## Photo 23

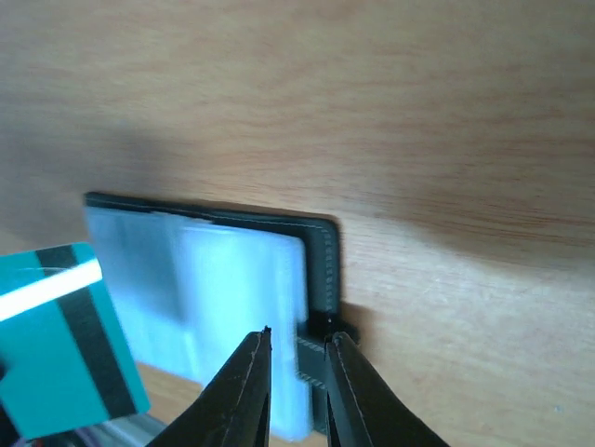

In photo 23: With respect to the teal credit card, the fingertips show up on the right side of the frame.
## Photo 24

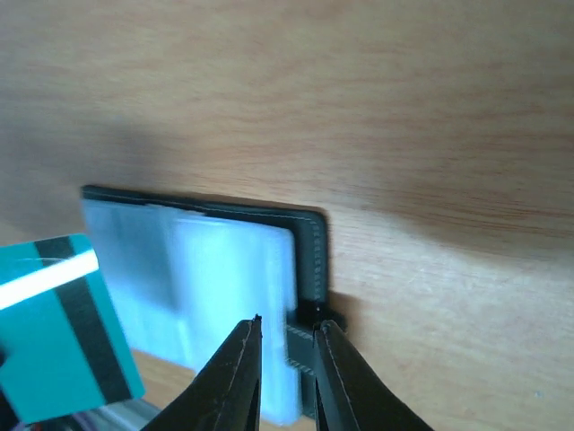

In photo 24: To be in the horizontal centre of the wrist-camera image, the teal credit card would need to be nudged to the right.
